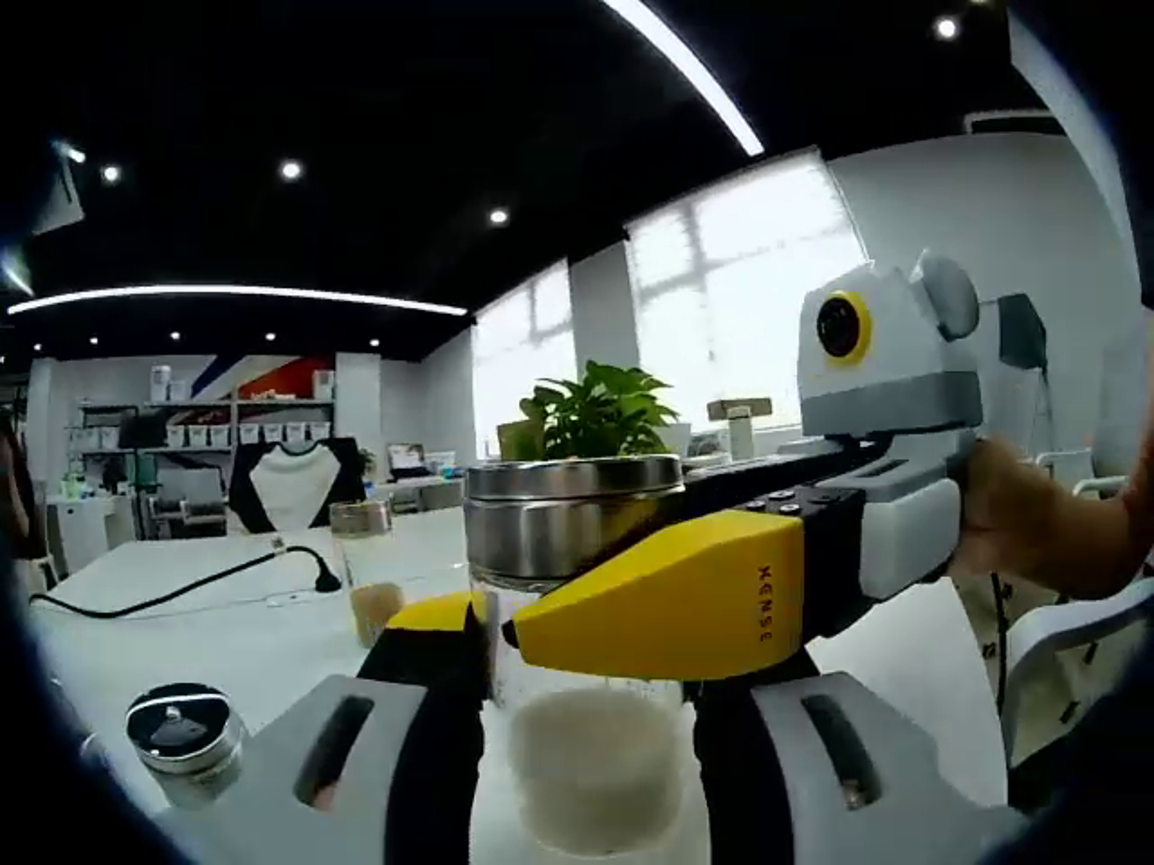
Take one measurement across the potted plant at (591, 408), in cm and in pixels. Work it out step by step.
True span ≈ 37.0 cm
Edges: (524, 412), (666, 405)
Apparent span = √((666 − 524)² + (412 − 405)²) = 142 px
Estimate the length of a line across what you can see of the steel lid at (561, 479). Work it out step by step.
True span ≈ 5.1 cm
Edges: (465, 485), (681, 473)
Apparent span = √((681 − 465)² + (485 − 473)²) = 216 px
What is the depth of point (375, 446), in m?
4.498
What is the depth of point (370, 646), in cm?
23.5
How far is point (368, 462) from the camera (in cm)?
279.8
